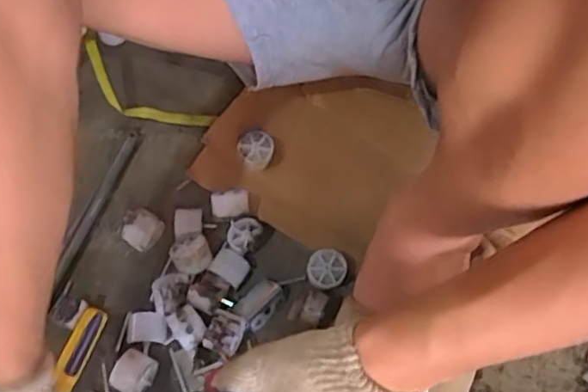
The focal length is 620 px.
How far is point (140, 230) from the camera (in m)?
0.568
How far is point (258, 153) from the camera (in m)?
0.591
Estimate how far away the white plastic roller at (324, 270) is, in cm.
55.8
